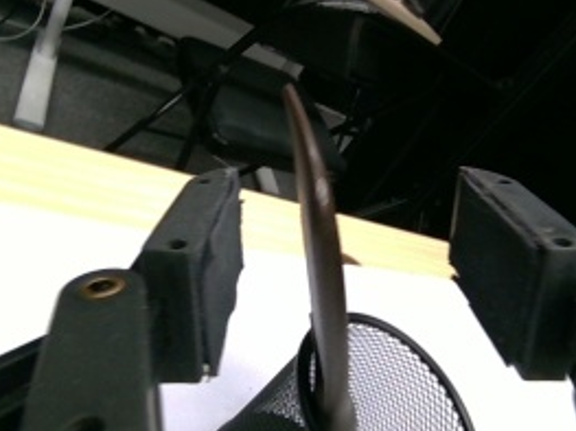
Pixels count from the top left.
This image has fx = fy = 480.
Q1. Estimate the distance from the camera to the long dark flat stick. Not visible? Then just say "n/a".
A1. 0.108 meters.

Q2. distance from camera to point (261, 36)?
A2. 0.841 meters.

